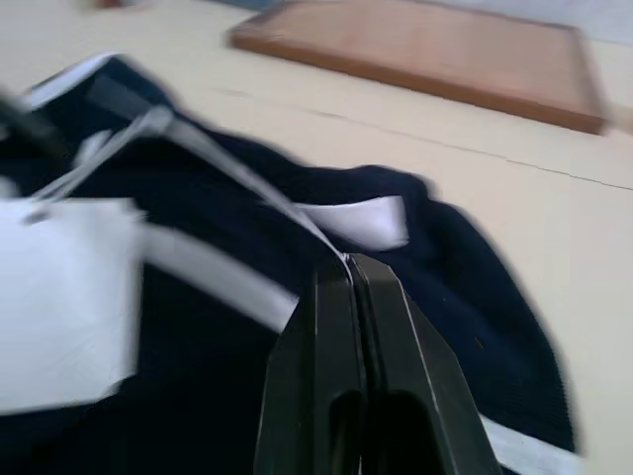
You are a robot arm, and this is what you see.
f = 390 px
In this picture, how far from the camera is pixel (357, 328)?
Roughly 6.7 cm from the viewpoint.

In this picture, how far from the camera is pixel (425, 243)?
Roughly 18.2 cm from the viewpoint.

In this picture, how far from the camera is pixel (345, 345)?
Roughly 6.3 cm from the viewpoint.

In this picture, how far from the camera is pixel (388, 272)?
Roughly 7.9 cm from the viewpoint.

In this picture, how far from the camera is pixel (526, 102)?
Roughly 35.1 cm from the viewpoint.

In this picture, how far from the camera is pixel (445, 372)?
Roughly 6.1 cm from the viewpoint.

